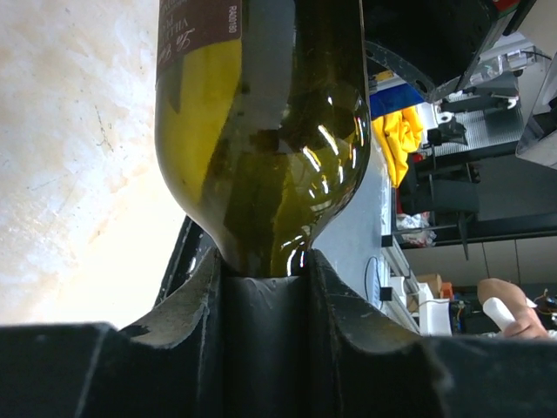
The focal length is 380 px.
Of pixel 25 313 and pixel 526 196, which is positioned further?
pixel 526 196

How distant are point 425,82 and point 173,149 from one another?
12.1cm

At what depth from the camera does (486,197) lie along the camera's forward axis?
14.017 feet

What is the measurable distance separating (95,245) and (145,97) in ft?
0.412

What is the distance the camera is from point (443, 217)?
154.90 inches

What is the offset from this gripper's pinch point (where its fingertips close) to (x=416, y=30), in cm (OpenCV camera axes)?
(6.6, -10.0, 2.0)

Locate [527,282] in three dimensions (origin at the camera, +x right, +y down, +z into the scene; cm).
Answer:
(273.6, 80.8, 416.2)

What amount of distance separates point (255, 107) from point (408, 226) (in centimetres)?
400.3

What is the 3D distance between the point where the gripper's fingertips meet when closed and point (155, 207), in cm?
16.8

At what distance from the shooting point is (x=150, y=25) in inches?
12.20

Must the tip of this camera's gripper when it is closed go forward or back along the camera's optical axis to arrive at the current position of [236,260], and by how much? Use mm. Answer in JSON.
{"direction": "back", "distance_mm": 34}

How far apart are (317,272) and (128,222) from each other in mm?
191

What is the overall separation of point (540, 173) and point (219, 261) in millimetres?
4897

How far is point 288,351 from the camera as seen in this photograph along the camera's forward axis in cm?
10.9

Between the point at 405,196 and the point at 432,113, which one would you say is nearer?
the point at 432,113

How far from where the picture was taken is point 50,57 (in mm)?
228

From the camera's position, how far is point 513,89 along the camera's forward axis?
4.121ft

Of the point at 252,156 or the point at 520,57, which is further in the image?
the point at 520,57

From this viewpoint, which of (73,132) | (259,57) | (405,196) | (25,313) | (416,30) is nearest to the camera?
(259,57)

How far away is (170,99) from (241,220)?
0.040 metres

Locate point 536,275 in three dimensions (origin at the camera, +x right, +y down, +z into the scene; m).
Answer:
(2.807, 0.725, 4.128)

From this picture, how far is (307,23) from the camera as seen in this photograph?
106 mm

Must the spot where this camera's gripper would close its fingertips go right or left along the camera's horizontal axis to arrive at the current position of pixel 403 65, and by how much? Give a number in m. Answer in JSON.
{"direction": "right", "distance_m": 0.061}

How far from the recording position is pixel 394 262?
34.42 inches

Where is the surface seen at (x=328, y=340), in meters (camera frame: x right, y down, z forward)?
(0.010, 0.026, 0.074)

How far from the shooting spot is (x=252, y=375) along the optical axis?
10.7 centimetres

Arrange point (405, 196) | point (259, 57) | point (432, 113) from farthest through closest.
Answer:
point (405, 196), point (432, 113), point (259, 57)
